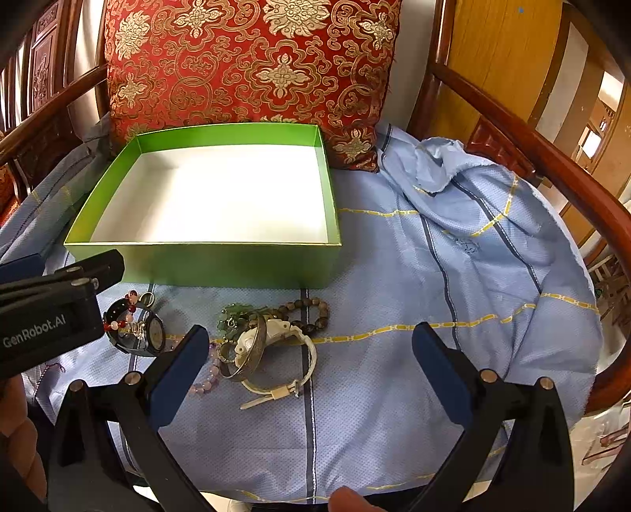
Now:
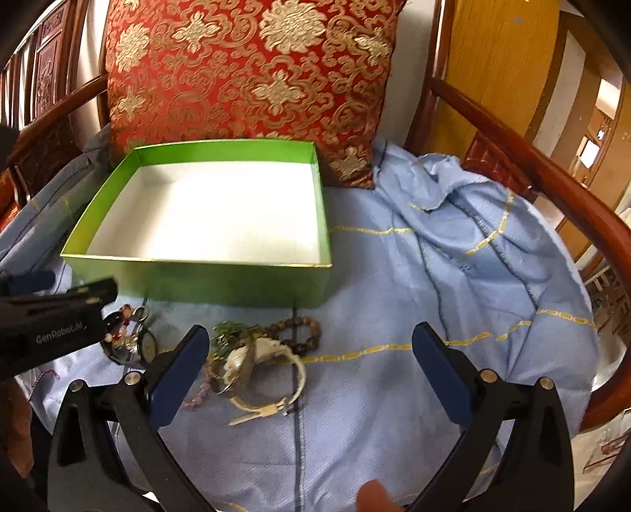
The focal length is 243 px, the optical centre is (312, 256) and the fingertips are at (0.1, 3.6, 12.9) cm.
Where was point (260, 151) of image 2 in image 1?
[264, 134]
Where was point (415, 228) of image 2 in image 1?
[420, 210]
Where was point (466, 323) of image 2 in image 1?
[472, 304]
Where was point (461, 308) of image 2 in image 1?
[467, 290]
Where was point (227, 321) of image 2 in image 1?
[235, 303]
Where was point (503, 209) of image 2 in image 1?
[508, 192]
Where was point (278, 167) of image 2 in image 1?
[283, 150]
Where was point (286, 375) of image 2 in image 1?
[297, 356]
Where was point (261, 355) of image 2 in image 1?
[272, 337]
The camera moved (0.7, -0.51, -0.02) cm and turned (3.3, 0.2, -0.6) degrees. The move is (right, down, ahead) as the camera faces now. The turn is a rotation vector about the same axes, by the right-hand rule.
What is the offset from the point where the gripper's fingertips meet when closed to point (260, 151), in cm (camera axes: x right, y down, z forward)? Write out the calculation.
In image 1: (264, 134)
Lens distortion: too large to triangulate
Depth by eye ≈ 30.6 cm
Right of the camera ≈ -7.1 cm
Down from the camera ≈ -14.5 cm
From the fingertips = (right, down, depth) - fingertips = (-7.1, -14.5, 30.6) - (0.1, 3.6, 12.9) = (-7.2, -18.1, 17.7) cm
Would the fingertips close on that exact spot? no
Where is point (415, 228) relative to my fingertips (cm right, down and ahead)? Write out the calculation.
In image 1: (420, 210)
Lens distortion: small
With the camera's turn undone = (420, 210) rotated by (-3.3, -0.2, 0.6) degrees = (418, 226)
Shift in x = 418 - 415 = 3 px, too small to triangulate
Depth by eye ≈ 28.8 cm
Right of the camera ≈ 13.1 cm
Down from the camera ≈ -3.6 cm
From the fingertips = (right, down, depth) - fingertips = (13.1, -3.6, 28.8) - (0.1, 3.6, 12.9) = (13.0, -7.2, 15.9) cm
Would the fingertips close on that exact spot? no
